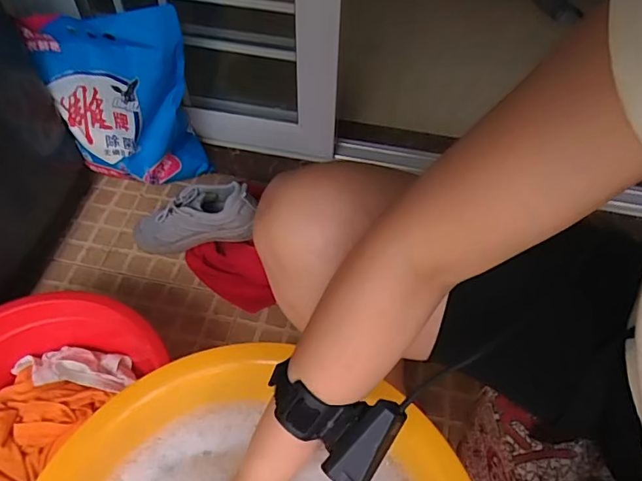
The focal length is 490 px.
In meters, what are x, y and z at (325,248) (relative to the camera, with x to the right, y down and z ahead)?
(0.004, 0.006, 0.383)

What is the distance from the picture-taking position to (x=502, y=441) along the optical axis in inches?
20.78

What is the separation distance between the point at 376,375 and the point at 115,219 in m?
0.858

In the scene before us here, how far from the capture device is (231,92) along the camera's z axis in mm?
1096

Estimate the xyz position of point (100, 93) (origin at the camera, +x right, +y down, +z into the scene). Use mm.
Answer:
(-410, -274, 914)

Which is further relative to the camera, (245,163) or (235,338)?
(245,163)

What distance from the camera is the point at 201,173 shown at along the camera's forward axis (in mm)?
1101

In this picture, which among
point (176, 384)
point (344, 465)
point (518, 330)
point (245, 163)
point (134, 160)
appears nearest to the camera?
point (344, 465)

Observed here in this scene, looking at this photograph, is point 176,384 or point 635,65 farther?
point 176,384

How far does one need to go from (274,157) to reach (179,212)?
0.333 m

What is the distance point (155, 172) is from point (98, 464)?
0.704 m

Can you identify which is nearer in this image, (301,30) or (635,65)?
(635,65)

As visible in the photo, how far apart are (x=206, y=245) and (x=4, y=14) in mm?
492

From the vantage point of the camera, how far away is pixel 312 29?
0.907 metres

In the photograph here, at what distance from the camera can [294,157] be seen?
3.825 feet

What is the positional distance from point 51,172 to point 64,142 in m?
0.082

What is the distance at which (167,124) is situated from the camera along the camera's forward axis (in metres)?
0.958

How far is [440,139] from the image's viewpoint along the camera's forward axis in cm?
124.0

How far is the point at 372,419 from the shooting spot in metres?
0.360

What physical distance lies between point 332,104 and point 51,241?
25.92 inches

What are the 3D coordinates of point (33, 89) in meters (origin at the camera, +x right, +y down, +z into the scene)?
(-0.515, -0.270, 0.881)

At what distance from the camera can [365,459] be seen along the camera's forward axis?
0.358m

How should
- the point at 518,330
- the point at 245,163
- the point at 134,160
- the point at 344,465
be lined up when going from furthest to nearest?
the point at 245,163 → the point at 134,160 → the point at 518,330 → the point at 344,465
